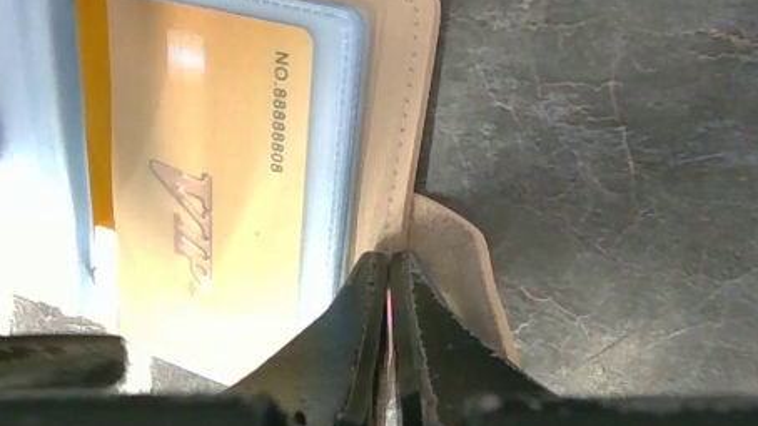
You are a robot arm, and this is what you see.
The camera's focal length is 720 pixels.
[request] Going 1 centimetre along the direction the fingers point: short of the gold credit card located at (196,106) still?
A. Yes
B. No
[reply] A.
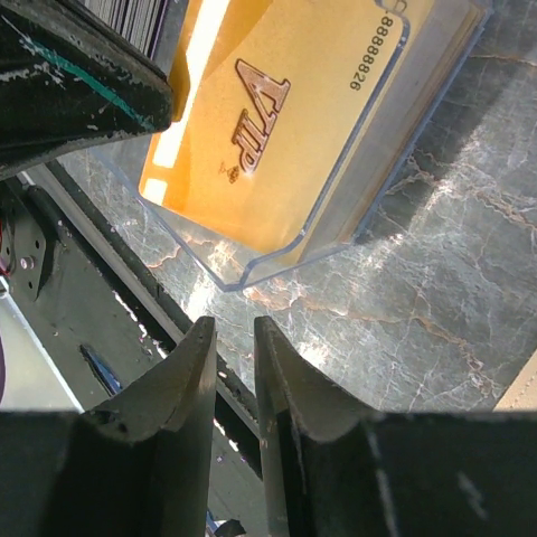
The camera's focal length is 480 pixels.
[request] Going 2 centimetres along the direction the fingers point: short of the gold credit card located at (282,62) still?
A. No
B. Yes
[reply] B.
